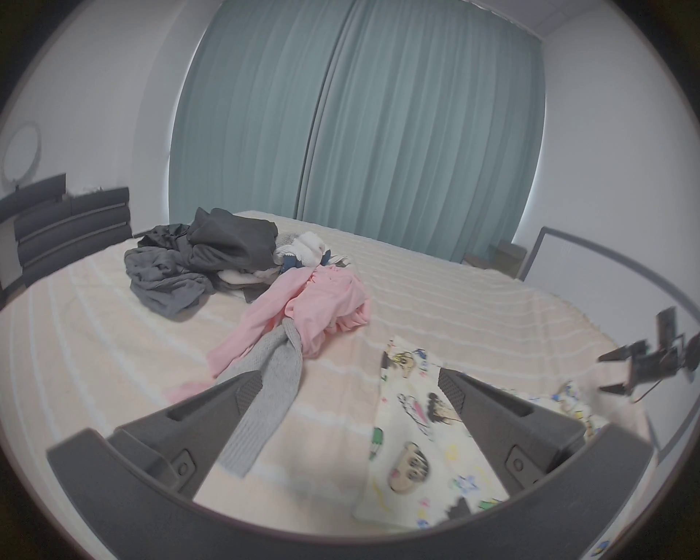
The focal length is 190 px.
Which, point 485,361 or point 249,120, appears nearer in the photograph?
point 485,361

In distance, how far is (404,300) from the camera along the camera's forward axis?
0.493 m

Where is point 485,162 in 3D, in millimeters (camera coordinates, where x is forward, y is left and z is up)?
(1088, -1033, 890)

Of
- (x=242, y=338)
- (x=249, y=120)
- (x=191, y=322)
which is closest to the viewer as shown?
(x=242, y=338)

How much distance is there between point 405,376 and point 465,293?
21.63 inches

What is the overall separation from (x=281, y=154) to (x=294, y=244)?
1.251 metres

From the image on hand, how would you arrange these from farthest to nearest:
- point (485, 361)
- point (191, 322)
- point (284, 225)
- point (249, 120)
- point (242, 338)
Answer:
point (249, 120) > point (284, 225) > point (485, 361) > point (191, 322) > point (242, 338)

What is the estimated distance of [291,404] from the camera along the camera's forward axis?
187 millimetres

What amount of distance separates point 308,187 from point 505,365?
4.772 ft

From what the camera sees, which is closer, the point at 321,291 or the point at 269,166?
the point at 321,291

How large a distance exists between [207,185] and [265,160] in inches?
26.77

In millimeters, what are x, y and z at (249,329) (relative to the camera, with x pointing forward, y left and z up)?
(208, 120, -59)

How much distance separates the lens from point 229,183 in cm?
135.5

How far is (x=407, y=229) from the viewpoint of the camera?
1344mm

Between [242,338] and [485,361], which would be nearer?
[242,338]

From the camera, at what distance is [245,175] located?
1.309 meters

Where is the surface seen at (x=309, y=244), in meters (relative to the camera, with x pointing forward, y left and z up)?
(0.415, 0.090, 0.080)

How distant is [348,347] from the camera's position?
29.5cm

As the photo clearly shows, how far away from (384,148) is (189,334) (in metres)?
1.419

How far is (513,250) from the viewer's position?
116.9cm

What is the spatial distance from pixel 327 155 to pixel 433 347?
1368mm

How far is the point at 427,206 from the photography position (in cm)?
125.6

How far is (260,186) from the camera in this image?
1.326 metres
